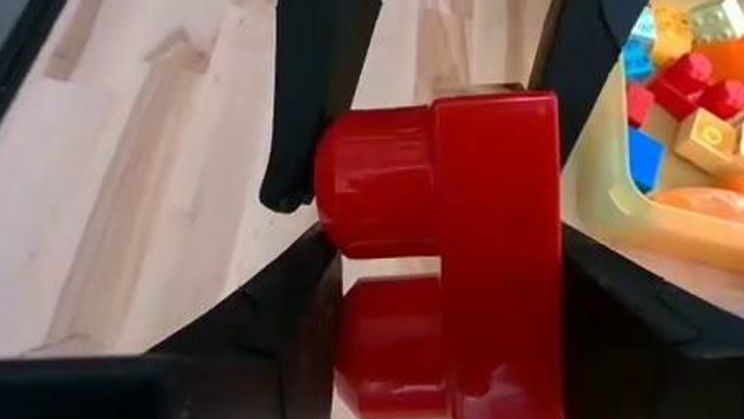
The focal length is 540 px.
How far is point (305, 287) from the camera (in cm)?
7.5
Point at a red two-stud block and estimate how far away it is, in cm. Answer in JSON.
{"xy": [681, 81], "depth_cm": 39.5}
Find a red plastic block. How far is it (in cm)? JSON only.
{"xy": [449, 343], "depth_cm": 8.6}
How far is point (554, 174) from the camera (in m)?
0.080
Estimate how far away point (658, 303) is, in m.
0.069
